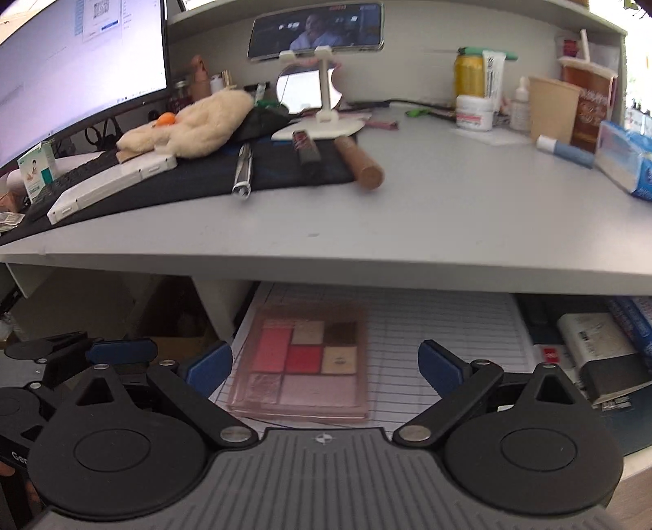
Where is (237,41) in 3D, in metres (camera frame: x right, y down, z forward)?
(-0.198, -0.531, 0.528)

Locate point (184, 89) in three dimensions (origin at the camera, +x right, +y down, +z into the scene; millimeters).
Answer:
(-312, -413, 541)

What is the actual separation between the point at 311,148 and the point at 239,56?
0.550 m

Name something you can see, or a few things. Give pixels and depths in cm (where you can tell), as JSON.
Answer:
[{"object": "pink clear-lidded eyeshadow palette", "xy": [306, 362]}, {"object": "tissue pack", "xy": [628, 159]}, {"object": "box", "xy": [599, 347]}, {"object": "ruled paper sheet", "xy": [448, 326], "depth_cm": 19.8}, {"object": "plush toy", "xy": [195, 118], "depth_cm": 30.8}, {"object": "stand", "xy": [326, 85], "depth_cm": 34.1}]

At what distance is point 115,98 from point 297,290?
53.3 centimetres

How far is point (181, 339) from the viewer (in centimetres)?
65.7

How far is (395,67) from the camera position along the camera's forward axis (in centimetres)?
51.4

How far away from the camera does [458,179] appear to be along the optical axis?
202 millimetres

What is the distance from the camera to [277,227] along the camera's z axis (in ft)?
0.542

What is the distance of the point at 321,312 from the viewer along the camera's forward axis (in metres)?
0.211

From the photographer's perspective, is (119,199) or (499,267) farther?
(119,199)

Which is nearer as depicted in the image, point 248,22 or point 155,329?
point 248,22

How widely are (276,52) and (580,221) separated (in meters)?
0.344

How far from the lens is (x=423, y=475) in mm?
41

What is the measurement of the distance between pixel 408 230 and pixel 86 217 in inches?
11.83

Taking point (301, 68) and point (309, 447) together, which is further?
point (301, 68)

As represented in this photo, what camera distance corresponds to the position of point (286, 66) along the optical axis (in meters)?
0.541

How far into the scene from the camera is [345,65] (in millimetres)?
530
